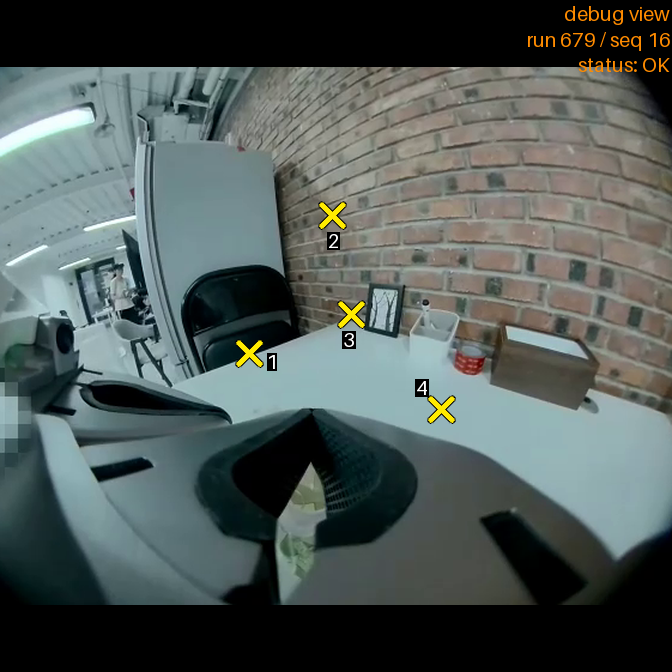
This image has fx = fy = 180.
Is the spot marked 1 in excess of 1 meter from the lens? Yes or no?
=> No
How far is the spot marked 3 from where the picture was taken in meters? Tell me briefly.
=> Approximately 0.678 meters.
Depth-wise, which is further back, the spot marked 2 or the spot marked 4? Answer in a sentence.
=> The farther one is the spot marked 2.
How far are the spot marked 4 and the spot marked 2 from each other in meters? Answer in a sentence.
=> It's about 0.654 meters.
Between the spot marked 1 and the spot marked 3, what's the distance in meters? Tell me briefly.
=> Around 0.432 meters.
